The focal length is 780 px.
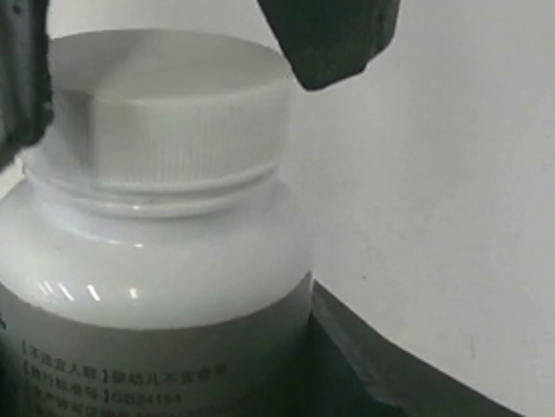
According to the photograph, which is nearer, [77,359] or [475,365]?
[77,359]

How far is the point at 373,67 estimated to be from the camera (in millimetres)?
373

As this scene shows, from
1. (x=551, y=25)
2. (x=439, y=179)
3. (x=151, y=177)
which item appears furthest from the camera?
(x=551, y=25)

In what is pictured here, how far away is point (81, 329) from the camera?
100 millimetres

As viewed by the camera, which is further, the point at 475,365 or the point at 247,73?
the point at 475,365

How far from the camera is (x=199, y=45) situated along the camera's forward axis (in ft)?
0.378

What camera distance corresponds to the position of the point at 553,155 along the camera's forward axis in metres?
0.359

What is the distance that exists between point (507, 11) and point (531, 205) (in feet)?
0.317

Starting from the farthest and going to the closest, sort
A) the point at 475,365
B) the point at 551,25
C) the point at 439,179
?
1. the point at 551,25
2. the point at 439,179
3. the point at 475,365

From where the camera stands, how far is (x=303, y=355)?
0.128 metres

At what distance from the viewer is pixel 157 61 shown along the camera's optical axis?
0.107m

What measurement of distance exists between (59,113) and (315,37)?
4.5 centimetres

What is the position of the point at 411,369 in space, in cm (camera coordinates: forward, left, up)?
(10.2, -1.7, -2.0)

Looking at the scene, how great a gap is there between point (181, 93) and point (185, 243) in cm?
1.9

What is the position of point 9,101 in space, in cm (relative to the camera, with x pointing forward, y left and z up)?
(7.5, 2.7, 1.1)

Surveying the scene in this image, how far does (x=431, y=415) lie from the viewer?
0.087 meters

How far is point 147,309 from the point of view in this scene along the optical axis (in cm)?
9.9

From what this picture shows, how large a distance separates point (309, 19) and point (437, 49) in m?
0.266

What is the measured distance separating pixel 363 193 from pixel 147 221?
0.258 metres

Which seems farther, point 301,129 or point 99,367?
point 301,129

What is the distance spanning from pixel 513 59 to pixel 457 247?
0.095 metres

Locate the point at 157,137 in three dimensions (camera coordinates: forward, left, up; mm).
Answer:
(95, 15, 9)

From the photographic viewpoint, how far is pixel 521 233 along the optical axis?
1.138 feet
